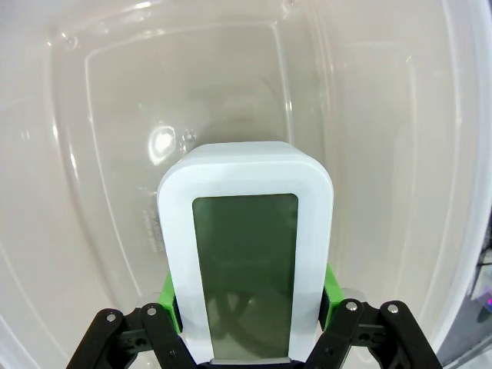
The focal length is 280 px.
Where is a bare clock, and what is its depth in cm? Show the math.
Location: (244, 277)
Edge pixels: (167, 253), (328, 250)
Apparent size = sqrt((328 - 167)^2 + (253 - 250)^2) = 161 px
True size ≈ 6.1 cm
Distance = focal length * true size / apparent size = 280 * 6.1 / 161 = 10.6 cm
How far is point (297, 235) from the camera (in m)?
0.10
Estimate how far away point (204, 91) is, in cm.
14.7
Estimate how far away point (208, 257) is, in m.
0.10
